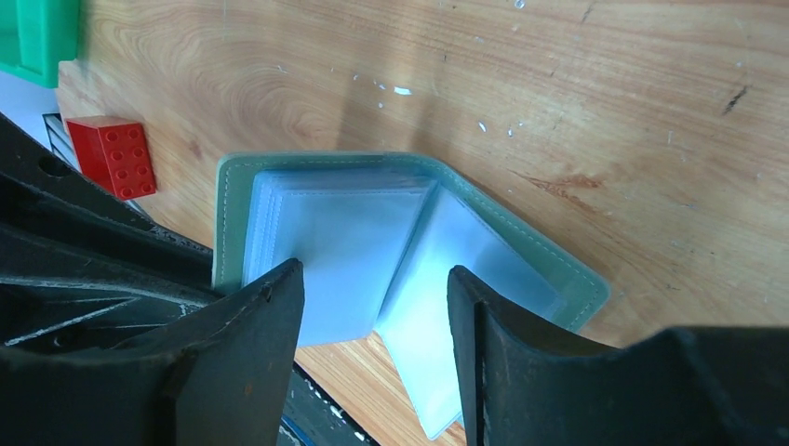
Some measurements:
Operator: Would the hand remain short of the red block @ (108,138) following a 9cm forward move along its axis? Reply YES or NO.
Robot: YES
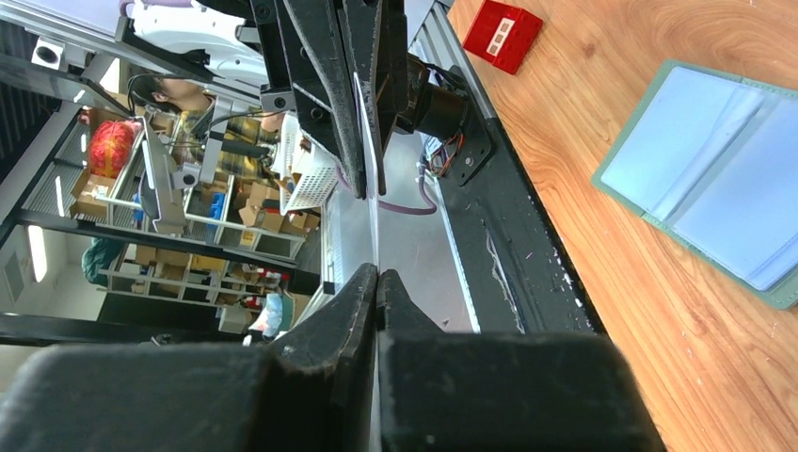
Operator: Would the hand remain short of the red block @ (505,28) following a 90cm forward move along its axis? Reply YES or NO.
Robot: NO
